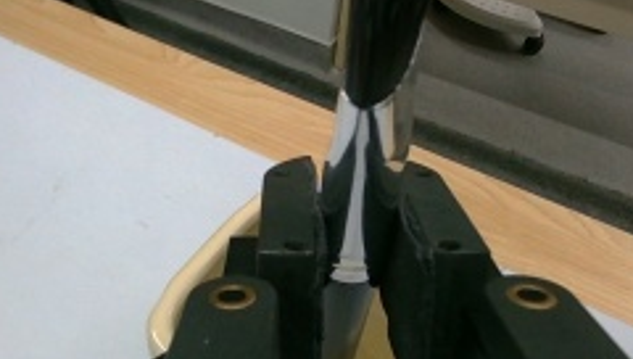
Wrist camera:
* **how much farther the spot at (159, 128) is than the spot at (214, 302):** 0.317 metres
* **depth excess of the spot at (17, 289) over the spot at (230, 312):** 0.215 metres
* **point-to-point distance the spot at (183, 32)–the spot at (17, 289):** 1.507 metres
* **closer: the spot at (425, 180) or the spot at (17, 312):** the spot at (425, 180)
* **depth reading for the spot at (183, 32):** 1.686 metres
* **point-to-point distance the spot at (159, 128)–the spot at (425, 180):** 0.315 metres
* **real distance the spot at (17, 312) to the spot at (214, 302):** 0.249 metres
